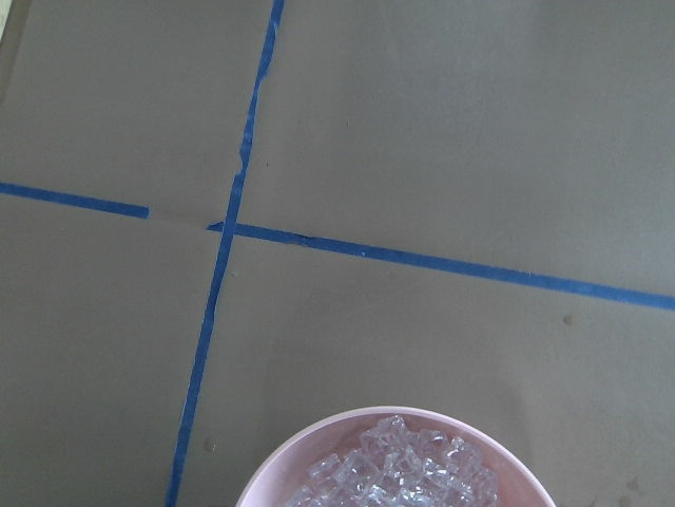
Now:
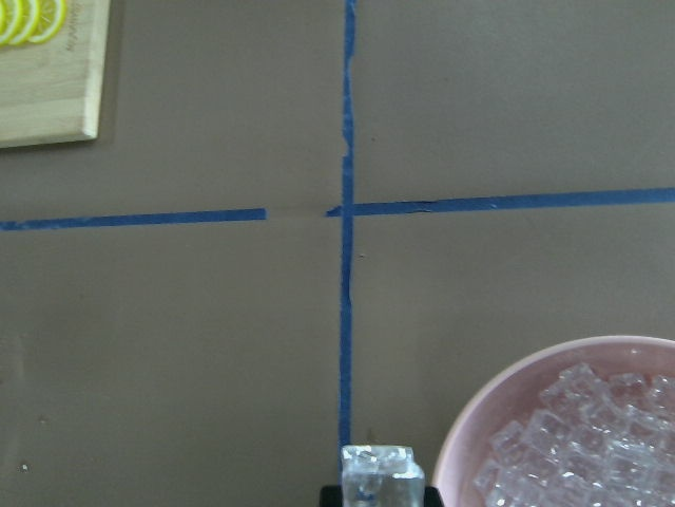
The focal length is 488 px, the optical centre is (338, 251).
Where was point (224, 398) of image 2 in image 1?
[72, 387]
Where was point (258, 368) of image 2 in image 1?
[112, 363]
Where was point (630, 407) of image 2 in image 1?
[428, 460]
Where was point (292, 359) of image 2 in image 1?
[147, 361]
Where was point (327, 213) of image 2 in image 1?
[209, 226]
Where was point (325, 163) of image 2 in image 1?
[217, 176]
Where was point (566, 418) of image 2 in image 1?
[376, 462]
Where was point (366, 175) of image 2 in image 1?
[253, 198]
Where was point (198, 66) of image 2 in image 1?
[109, 44]
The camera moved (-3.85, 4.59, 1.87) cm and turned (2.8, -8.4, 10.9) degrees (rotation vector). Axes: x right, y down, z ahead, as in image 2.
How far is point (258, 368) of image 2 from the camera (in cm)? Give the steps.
Same point in image 1: (112, 363)
Lens distortion: small
With the camera's turn undone = (112, 363) rotated by (-2.8, 8.4, -10.9) degrees = (217, 415)
Shift in y = 415 - 368 = 47 px
Pixels from centre = 415 - 251 = 164 px
Depth = (focal length · move down - pixels from centre · move ahead) / shift = (488 · 4.59 - 164 · 1.87) / 47 = (2239.92 - 306.68) / 47 = 1933.24 / 47 = 41.1 cm
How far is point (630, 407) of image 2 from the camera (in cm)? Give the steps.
Same point in image 1: (428, 460)
Lens distortion: small
With the camera's turn undone = (428, 460) rotated by (-2.8, 8.4, -10.9) degrees = (551, 470)
Shift in x = 551 - 630 = -79 px
Pixels from centre = 551 - 338 = 213 px
Depth = (focal length · move right - pixels from centre · move ahead) / shift = (488 · (-3.85) - 213 · 1.87) / (-79) = (-1878.8 - 398.31) / (-79) = -2277.11 / (-79) = 28.8 cm
